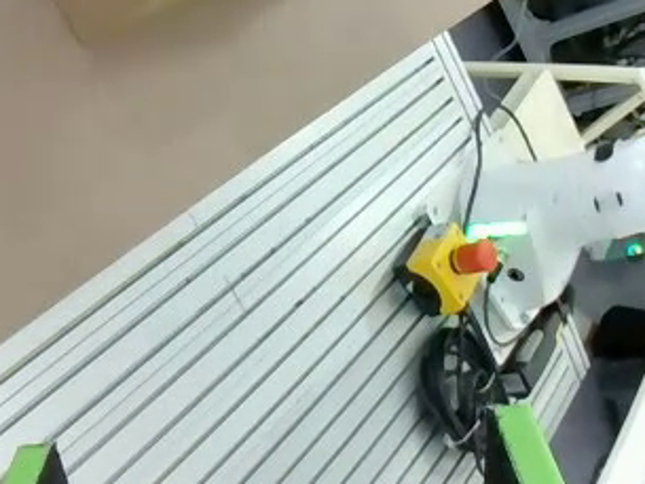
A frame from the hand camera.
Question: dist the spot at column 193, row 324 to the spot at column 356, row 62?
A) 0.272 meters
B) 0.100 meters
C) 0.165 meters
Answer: A) 0.272 meters

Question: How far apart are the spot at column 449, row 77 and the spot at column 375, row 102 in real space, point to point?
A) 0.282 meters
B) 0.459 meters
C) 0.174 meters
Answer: C) 0.174 meters

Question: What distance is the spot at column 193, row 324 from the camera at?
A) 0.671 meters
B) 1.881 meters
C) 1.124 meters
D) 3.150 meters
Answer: A) 0.671 meters

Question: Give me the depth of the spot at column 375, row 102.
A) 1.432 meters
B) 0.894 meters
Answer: B) 0.894 meters

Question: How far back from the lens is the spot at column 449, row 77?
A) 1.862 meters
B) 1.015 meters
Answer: B) 1.015 meters

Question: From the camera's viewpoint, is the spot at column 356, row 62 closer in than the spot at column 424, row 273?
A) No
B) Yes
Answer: B) Yes

